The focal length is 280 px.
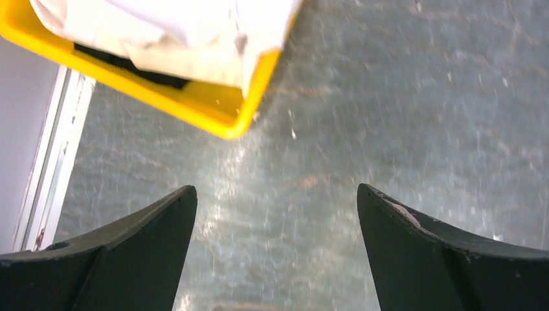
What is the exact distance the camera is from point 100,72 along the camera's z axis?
0.823 ft

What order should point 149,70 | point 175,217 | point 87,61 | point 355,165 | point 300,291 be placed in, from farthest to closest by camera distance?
point 300,291 > point 355,165 > point 149,70 > point 87,61 > point 175,217

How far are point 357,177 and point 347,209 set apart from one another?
0.039 meters

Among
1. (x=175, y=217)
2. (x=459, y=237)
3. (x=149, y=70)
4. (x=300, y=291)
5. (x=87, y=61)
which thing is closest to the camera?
(x=459, y=237)

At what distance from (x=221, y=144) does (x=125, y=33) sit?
0.455 ft

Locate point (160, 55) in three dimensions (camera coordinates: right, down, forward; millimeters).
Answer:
(-116, -99, 272)

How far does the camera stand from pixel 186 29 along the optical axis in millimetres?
244

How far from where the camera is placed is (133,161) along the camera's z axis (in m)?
0.326

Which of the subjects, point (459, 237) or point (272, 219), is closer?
point (459, 237)

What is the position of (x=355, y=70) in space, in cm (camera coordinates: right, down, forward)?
(8.2, -9.3, 30.1)

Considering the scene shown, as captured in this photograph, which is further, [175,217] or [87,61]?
[87,61]

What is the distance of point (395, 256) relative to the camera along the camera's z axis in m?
0.100

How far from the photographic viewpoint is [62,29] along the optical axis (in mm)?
267

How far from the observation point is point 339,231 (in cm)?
32.8

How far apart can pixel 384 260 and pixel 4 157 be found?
42.4cm

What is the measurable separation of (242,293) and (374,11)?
14.07 inches

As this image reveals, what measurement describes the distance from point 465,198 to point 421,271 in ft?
0.954

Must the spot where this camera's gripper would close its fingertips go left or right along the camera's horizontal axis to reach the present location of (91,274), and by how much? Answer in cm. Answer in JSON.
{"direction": "left", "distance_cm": 4.3}

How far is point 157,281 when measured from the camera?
0.101 metres

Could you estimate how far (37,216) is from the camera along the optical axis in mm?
359

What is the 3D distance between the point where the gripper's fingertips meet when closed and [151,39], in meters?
0.172

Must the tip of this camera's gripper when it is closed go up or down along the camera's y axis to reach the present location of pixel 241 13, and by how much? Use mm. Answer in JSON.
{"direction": "up", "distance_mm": 125}

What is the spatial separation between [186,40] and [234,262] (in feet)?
0.826

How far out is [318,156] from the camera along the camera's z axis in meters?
0.316

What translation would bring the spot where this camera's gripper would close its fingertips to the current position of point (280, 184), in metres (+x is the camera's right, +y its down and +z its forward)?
(0.003, 0.014, 0.174)

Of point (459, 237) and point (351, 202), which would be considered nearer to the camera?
point (459, 237)

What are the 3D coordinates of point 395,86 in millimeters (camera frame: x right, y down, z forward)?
(126, -76, 301)
